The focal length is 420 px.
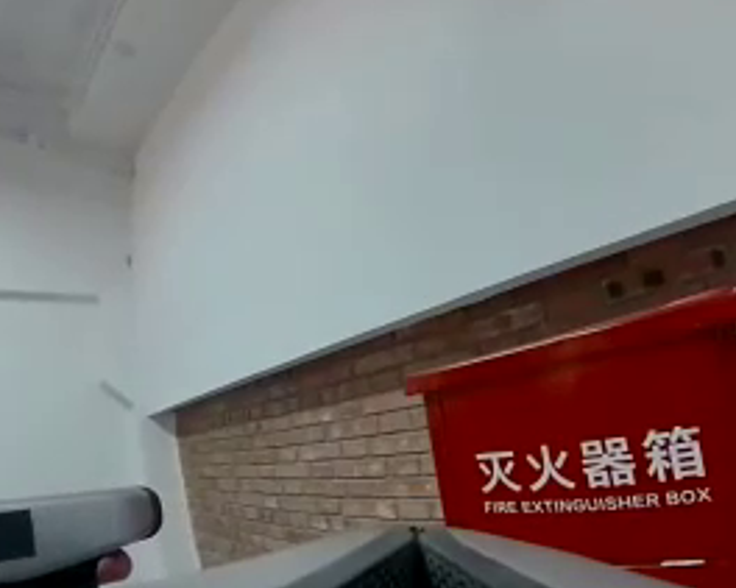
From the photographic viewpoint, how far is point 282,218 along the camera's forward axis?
1.275 meters

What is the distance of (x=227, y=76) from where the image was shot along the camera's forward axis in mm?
1684

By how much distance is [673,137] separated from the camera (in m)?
0.537

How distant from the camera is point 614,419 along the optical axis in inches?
12.20

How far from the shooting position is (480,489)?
1.320 ft

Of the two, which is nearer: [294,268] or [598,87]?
[598,87]

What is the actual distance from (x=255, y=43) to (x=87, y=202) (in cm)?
155.9

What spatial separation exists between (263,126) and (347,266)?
0.696 meters

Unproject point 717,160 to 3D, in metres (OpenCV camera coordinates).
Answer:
(0.516, -0.208, 0.488)

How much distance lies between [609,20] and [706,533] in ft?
2.645

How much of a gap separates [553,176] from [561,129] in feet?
0.298

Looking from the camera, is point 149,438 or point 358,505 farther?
point 149,438

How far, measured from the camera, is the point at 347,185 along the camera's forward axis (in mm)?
1075

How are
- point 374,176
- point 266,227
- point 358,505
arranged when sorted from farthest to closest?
point 266,227, point 358,505, point 374,176

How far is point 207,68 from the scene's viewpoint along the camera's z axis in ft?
6.142

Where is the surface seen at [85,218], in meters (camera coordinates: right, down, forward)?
(-1.707, -0.451, 2.337)

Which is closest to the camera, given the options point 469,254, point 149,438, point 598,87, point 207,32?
point 598,87

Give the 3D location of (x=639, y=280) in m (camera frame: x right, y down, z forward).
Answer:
(0.492, -0.028, 0.669)

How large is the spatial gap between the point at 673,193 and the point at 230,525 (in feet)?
6.595

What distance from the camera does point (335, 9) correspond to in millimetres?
1186

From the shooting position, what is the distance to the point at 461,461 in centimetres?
42.3

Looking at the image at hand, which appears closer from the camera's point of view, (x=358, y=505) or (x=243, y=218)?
(x=358, y=505)

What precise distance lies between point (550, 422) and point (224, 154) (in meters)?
1.606
